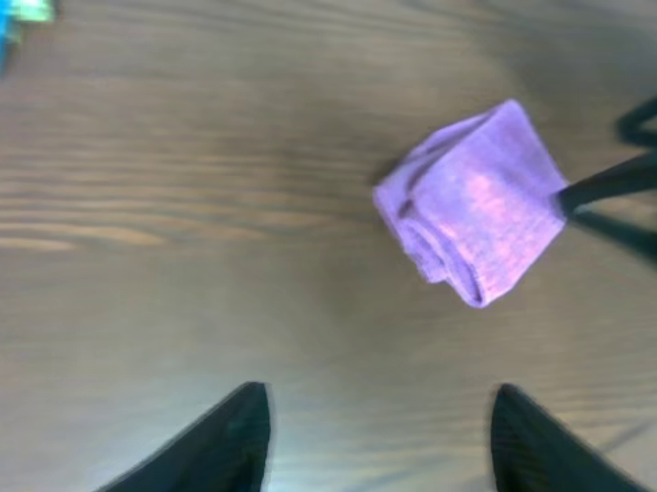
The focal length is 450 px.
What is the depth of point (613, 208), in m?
0.414
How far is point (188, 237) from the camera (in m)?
0.333
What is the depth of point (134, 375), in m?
0.300
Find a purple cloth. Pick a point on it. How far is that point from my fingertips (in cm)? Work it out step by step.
Where the fingertips would meet: at (371, 406), depth: about 9.5 cm
Purple cloth: at (469, 208), depth: about 33.9 cm
Ahead = object depth - fingertip depth = 33.9 - 9.5 = 24.4 cm
Right of the fingertips: about 7.2 cm
Down from the fingertips: about -6.5 cm
Distance = sqrt(ahead^2 + right^2 + down^2) = sqrt(24.4^2 + 7.2^2 + (-6.5)^2) = 26.3 cm
